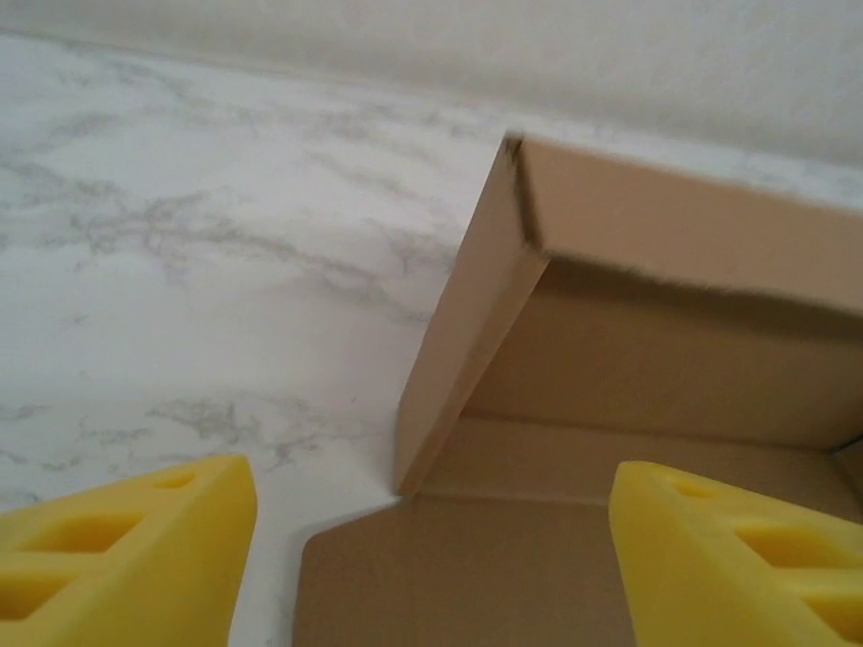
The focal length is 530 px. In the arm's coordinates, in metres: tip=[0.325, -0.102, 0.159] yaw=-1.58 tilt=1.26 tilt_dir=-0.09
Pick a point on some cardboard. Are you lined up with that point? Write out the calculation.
Cardboard: pixel (634, 310)
Where the gripper would land, going straight down: (341, 642)
Gap right in the picture ≈ 0.088 m
Gap up in the picture ≈ 0.099 m
Picture right, in the arm's axes = (cos(yaw), sin(yaw)) = (cos(-1.58), sin(-1.58)) = (-0.009, -1.000)
Picture up, in the arm's axes = (-sin(yaw), cos(yaw)) = (1.000, -0.009)
Move = gap right × picture right + gap up × picture up = 0.088 × (-0.009, -1.000) + 0.099 × (1.000, -0.009) = (0.098, -0.089) m
Goal = tip + move = (0.325, -0.102) + (0.098, -0.089) = (0.423, -0.191) m
Length of the move = √(0.098² + (-0.089)²) = 0.132 m
Lined up (within 0.02 m)? 0.132 ≥ 0.02, so no
